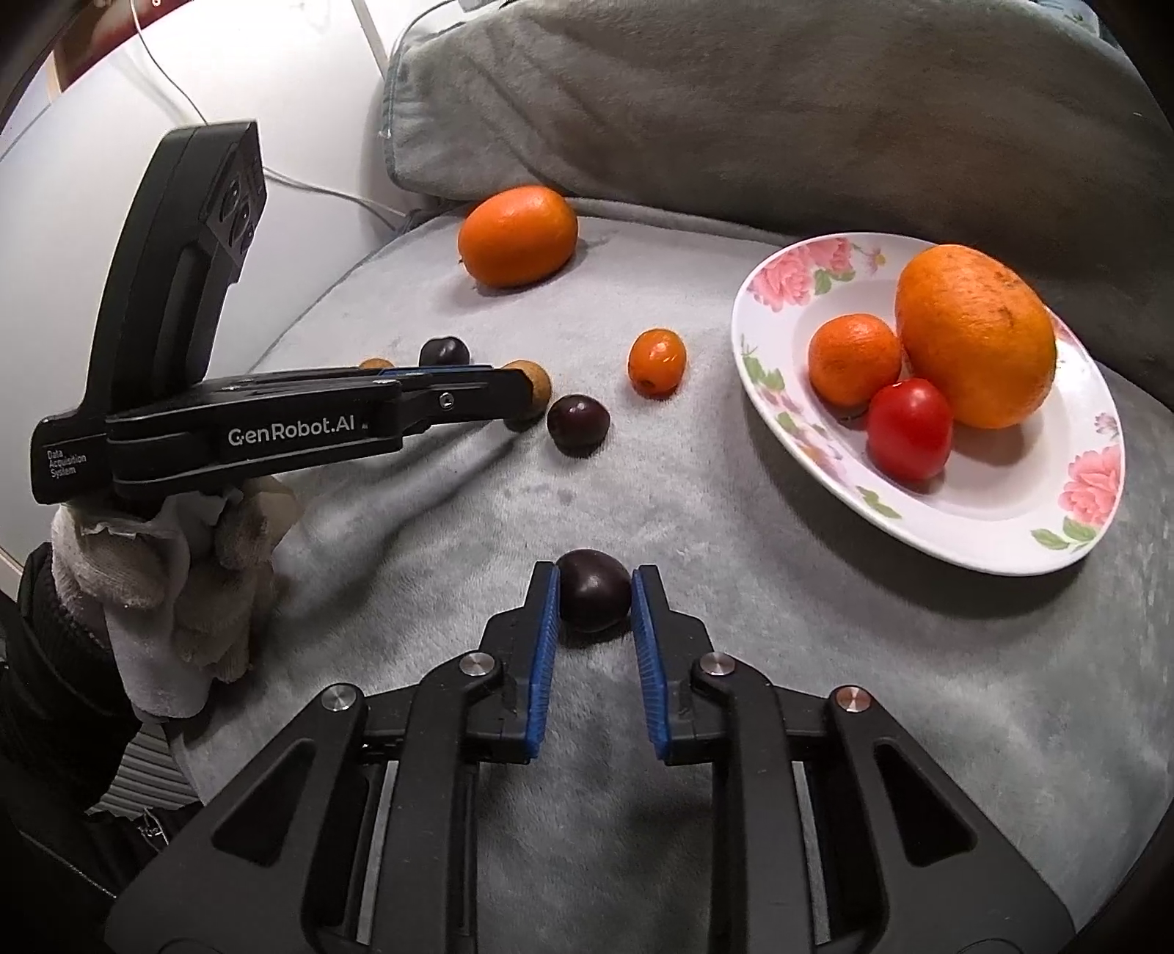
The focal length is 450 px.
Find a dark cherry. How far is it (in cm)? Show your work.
Position in the image: (593, 581)
Opposite edges: (592, 550), (597, 632)
Apparent size = √((597 − 592)² + (632 − 550)²) = 82 px
Real size ≈ 2.4 cm
Distance = focal length × real size / apparent size = 450 × 2.4 / 82 = 13.2 cm
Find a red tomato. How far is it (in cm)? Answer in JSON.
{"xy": [910, 419], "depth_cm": 11.4}
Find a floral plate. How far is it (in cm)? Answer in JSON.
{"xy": [976, 511], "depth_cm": 10.9}
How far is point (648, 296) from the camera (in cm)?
22.8
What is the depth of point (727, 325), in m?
0.199
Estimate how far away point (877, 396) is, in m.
0.128
